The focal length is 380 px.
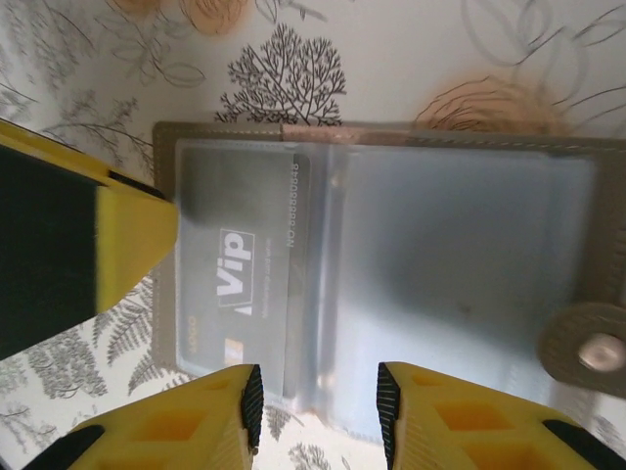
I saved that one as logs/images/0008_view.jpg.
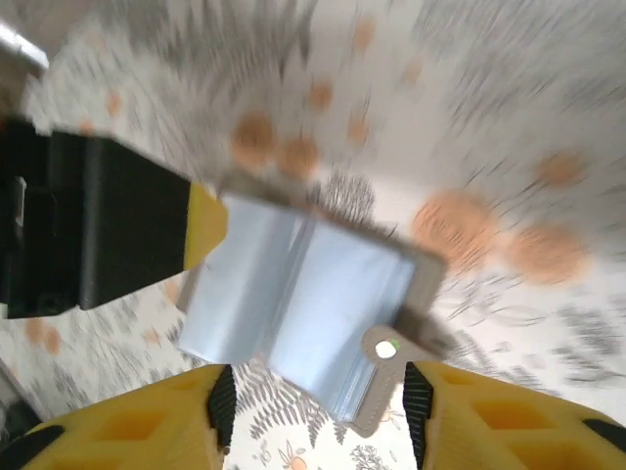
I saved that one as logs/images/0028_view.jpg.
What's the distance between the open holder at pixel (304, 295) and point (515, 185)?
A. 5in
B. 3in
A. 5in
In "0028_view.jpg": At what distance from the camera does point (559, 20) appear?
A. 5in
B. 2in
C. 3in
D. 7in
D. 7in
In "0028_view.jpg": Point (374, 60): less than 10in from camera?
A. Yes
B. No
A. Yes
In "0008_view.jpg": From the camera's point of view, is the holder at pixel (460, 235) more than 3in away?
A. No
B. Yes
B. Yes
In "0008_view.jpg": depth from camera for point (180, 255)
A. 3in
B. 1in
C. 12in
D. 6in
D. 6in
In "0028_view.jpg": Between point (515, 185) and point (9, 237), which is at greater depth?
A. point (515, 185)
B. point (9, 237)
A. point (515, 185)
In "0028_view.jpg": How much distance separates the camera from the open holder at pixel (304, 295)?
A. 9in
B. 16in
A. 9in
